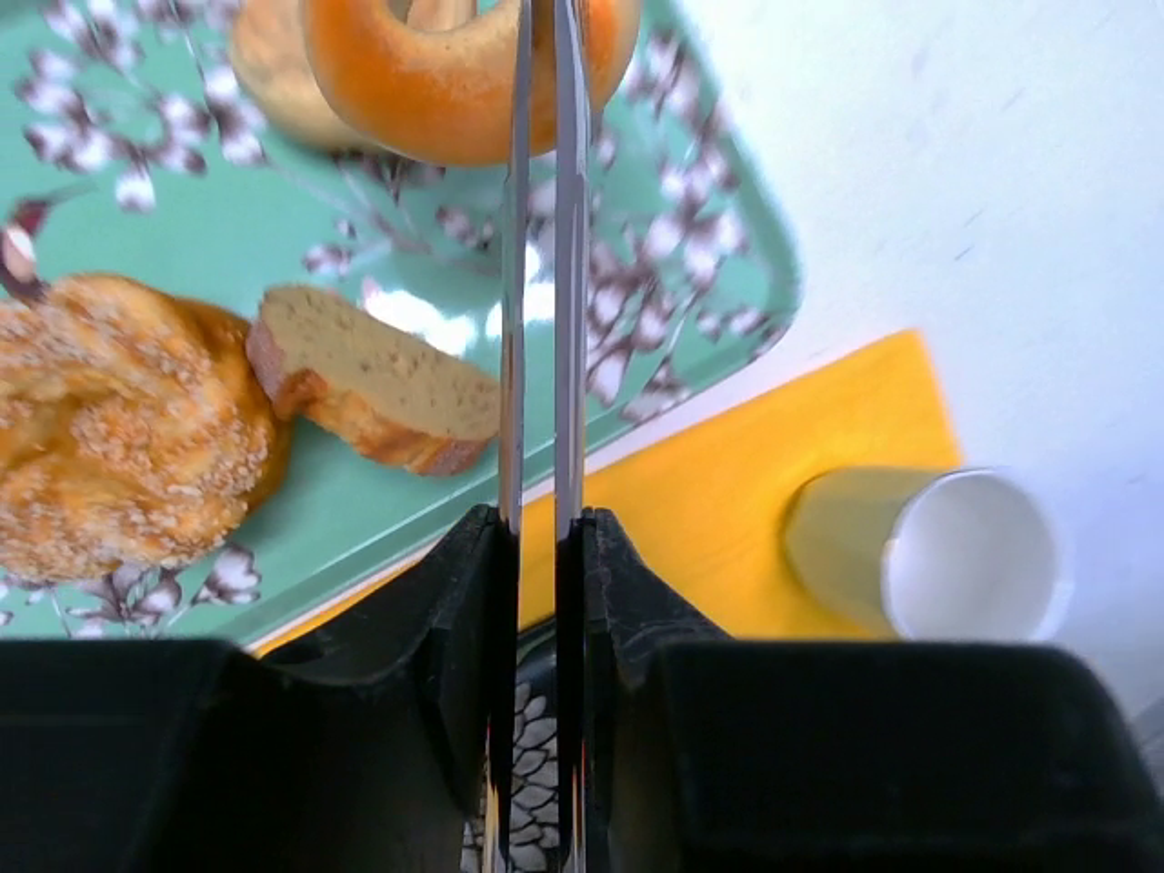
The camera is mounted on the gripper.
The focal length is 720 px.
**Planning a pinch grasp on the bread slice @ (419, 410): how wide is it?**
Approximately 5 cm.

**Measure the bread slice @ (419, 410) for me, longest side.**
My estimate is 10 cm.

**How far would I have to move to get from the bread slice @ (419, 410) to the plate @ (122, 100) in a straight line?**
Somewhere around 21 cm.

